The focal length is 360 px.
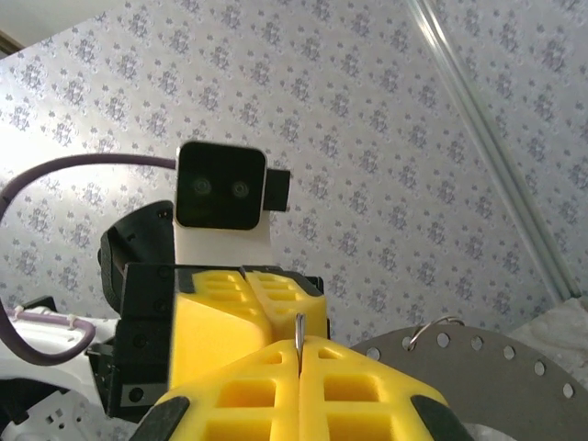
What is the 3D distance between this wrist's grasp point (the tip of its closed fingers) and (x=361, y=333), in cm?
67.7

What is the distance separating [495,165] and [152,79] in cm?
72.2

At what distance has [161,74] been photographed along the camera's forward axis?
0.716 meters

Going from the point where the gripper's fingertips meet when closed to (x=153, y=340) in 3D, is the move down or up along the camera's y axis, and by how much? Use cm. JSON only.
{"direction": "down", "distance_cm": 1.8}

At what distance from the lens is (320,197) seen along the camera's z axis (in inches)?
28.74

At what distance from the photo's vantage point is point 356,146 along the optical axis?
737 millimetres

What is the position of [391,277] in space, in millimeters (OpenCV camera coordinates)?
(198, 117, 735)

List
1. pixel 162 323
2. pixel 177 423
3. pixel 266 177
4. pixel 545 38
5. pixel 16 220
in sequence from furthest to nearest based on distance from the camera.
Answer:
pixel 16 220, pixel 545 38, pixel 266 177, pixel 162 323, pixel 177 423

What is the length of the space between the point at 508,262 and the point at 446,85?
1.289ft

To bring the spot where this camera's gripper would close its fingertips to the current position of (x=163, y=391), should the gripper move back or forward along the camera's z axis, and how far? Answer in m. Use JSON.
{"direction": "forward", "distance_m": 0.068}

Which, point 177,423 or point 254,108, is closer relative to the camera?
point 177,423

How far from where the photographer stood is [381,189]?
2.421 feet

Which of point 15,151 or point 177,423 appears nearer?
point 177,423

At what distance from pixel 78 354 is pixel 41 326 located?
0.279ft

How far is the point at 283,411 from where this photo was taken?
2.36 inches

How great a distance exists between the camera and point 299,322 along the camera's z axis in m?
0.093

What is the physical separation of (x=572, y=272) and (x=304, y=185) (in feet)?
1.867

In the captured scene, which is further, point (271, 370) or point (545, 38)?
point (545, 38)

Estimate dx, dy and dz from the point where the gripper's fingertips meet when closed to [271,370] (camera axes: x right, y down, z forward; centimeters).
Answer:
(-0.6, -0.5, -2.0)

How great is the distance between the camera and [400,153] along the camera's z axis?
29.20 inches

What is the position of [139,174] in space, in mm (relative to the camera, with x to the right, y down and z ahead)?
(-310, -93, 710)

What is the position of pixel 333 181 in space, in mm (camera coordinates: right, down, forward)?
(77, -80, 732)

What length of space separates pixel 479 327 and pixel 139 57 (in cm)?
88.9

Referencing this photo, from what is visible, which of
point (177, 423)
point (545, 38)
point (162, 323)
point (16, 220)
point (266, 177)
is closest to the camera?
point (177, 423)

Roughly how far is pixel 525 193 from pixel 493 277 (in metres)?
0.185

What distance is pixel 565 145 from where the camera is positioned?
59.2 cm

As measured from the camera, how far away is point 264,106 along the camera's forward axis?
0.727m
